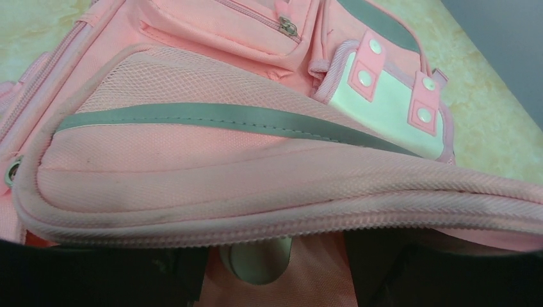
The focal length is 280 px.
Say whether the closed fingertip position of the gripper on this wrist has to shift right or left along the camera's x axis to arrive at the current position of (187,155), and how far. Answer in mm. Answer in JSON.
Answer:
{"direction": "left", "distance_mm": 30}

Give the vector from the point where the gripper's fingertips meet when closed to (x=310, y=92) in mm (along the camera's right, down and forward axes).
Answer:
(25, -63, 46)

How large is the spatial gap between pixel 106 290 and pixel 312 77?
6.89 inches

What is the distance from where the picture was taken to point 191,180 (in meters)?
0.08

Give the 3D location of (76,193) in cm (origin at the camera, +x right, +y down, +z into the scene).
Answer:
(-5.9, 1.2, 8.0)

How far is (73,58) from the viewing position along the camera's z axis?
15.1cm

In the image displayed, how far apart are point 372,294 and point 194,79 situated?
0.10m

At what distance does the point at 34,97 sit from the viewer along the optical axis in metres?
0.14

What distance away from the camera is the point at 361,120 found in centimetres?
18.8

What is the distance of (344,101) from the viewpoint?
0.615 ft

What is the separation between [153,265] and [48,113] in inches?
4.47

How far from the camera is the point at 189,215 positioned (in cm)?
7.3

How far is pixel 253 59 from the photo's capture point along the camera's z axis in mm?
170

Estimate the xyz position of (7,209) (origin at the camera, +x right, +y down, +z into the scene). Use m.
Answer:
(-0.117, 0.024, 0.119)

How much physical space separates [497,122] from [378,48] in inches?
13.86

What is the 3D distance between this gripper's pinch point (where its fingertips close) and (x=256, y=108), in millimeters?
55

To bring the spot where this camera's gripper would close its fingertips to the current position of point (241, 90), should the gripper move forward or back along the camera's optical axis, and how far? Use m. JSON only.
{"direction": "back", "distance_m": 0.036}

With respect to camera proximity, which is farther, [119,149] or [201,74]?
[201,74]

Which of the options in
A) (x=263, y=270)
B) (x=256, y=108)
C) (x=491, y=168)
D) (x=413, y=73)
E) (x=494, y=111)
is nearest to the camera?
(x=256, y=108)

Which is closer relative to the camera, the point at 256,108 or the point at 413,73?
the point at 256,108

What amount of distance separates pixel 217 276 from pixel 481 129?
0.46 metres

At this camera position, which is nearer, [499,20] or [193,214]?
[193,214]

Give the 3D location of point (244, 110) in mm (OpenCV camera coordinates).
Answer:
(-12, -17, 106)

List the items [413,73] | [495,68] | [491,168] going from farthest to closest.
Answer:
[495,68] > [491,168] > [413,73]

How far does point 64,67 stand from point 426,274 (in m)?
0.19

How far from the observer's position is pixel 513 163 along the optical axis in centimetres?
41.2

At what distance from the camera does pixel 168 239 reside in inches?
2.87
